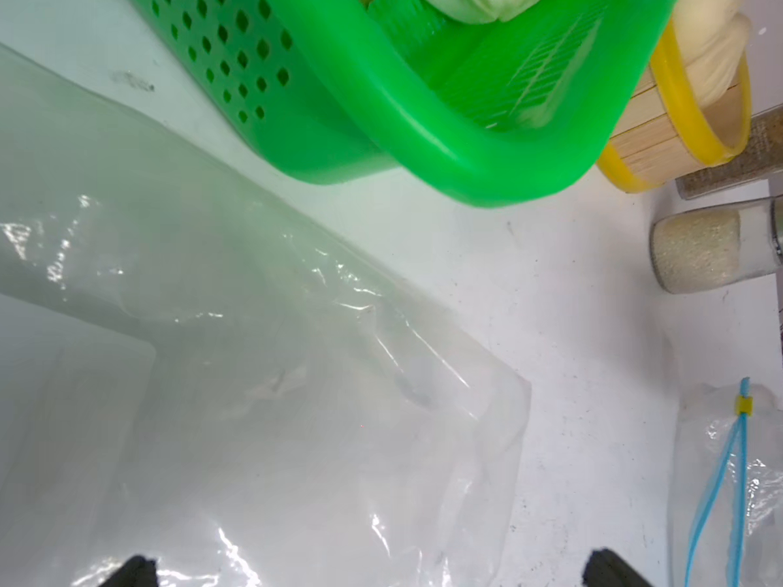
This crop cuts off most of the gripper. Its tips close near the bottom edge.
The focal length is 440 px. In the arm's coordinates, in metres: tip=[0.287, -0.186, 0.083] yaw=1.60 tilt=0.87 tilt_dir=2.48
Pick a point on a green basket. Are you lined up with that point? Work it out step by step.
Green basket: pixel (345, 88)
Spot straight below the gripper: (243, 508)
Offset right in the picture ≈ -0.021 m, ignoring height (the point only appears right of the landing spot because of the viewpoint)
Offset up in the picture ≈ 0.087 m
Picture right, in the arm's axes = (cos(yaw), sin(yaw)) = (cos(1.60), sin(1.60)) = (-0.029, 1.000)
Picture up, in the arm's axes = (-sin(yaw), cos(yaw)) = (-1.000, -0.029)
Move = offset right × picture right + offset up × picture up = -0.021 × (-0.029, 1.000) + 0.087 × (-1.000, -0.029) = (-0.086, -0.024) m
New position = tip + move = (0.287, -0.186) + (-0.086, -0.024) = (0.201, -0.210) m
Distance to move = √((-0.086)² + (-0.024)²) = 0.089 m
Lined up (within 0.02 m)? 0.089 ≥ 0.02, so no
